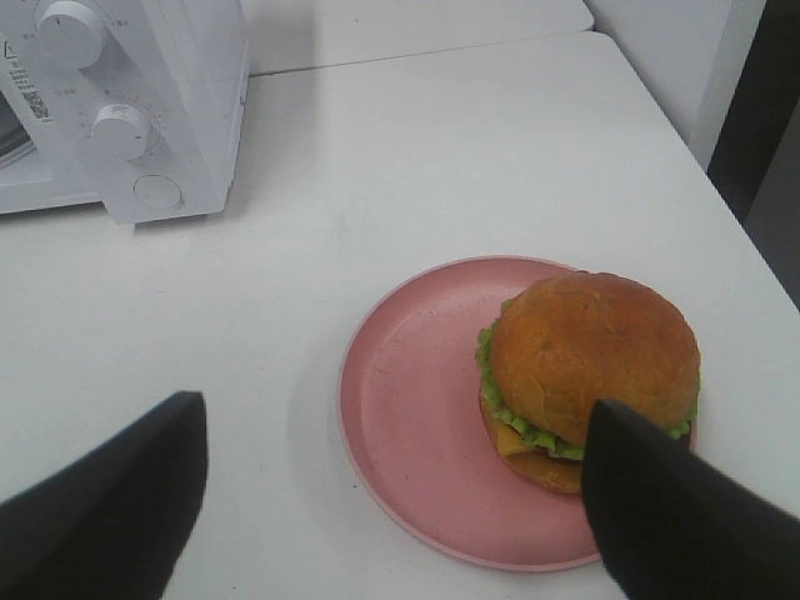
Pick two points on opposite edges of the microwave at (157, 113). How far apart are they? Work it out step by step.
True size ≈ 20.3 cm
Opposite edges: (13, 113), (243, 113)
Size in the image = 243 - 13 = 230 px
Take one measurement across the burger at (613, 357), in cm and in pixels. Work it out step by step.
True size ≈ 11.7 cm
Opposite edges: (485, 425), (684, 320)
Size in the image = √((684 - 485)² + (425 - 320)²) = 225 px
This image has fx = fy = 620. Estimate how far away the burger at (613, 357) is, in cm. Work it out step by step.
Distance = focal length × true size / size in the image = 620 × 11.7 / 225 = 32.2 cm
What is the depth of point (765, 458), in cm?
35.6
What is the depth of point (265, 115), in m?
0.638
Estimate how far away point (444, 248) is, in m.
0.487
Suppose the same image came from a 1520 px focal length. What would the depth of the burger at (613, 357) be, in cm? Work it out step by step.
Distance = focal length × true size / size in the image = 1520 × 11.7 / 225 = 79.0 cm
